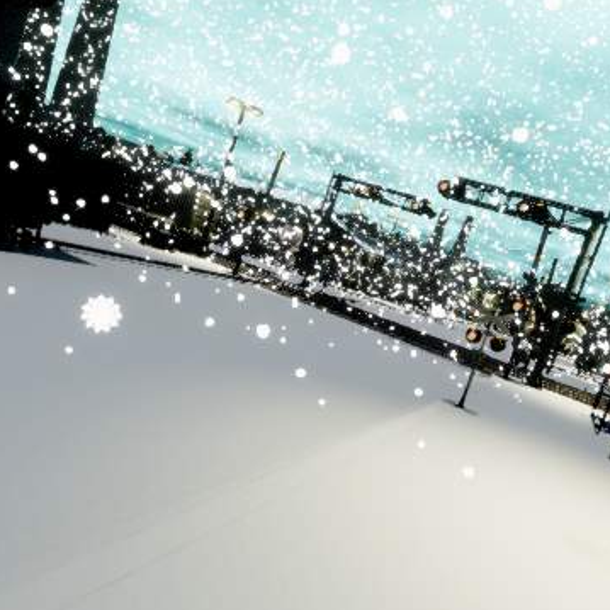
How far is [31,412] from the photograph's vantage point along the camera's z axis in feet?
21.9

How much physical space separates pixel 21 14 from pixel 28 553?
23.5m

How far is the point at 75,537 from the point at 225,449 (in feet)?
9.47

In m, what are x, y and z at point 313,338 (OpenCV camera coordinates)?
(0.37, 1.29, 19.66)

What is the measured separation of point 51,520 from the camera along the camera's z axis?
4.67 m

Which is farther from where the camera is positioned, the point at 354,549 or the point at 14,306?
the point at 14,306

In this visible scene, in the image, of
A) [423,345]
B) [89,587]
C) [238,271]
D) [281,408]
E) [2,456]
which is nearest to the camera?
[89,587]

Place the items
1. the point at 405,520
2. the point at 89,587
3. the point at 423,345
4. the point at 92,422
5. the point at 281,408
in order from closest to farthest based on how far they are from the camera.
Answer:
the point at 89,587
the point at 405,520
the point at 92,422
the point at 281,408
the point at 423,345

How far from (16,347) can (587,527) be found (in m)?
9.27

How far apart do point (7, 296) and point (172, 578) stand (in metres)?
9.55

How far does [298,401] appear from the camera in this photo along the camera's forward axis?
1079cm

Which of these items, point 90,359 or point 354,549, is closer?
point 354,549

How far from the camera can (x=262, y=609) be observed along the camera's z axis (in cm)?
389

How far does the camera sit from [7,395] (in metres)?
6.93

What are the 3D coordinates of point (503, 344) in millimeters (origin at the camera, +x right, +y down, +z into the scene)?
(5199, 1051, 13737)

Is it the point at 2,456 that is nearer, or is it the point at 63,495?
the point at 63,495

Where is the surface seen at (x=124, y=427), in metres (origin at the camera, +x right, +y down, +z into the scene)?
(-2.26, 1.58, 7.03)

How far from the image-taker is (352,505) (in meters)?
6.14

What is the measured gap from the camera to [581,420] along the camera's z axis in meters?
19.6

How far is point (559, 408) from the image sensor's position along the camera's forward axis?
20931mm

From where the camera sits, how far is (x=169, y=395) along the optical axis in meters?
8.80

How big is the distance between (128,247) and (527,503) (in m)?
23.7

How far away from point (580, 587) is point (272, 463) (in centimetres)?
396
